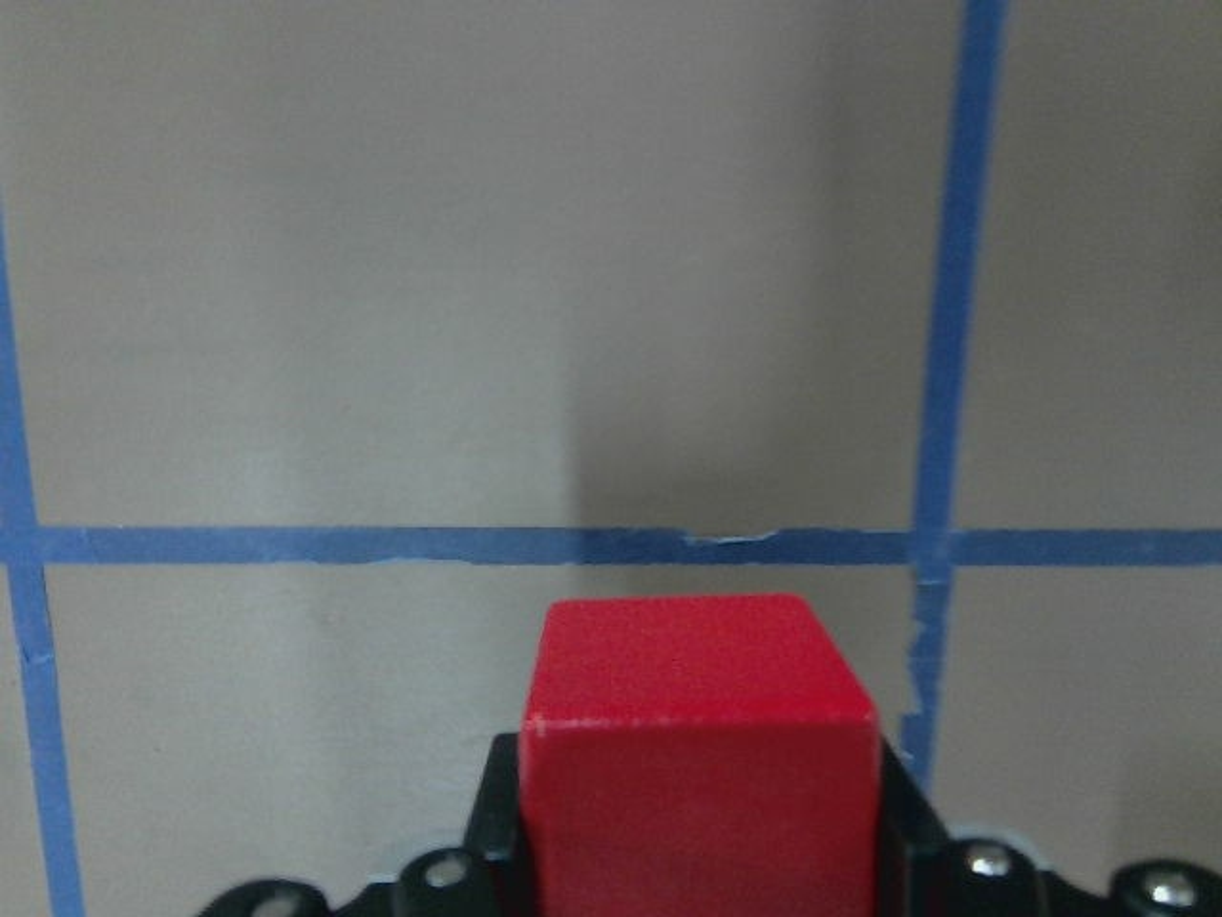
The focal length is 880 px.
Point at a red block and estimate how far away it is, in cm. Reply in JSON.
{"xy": [701, 746], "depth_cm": 12.3}
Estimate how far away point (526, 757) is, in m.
0.125
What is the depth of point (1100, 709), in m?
0.252
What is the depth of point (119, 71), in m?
0.227
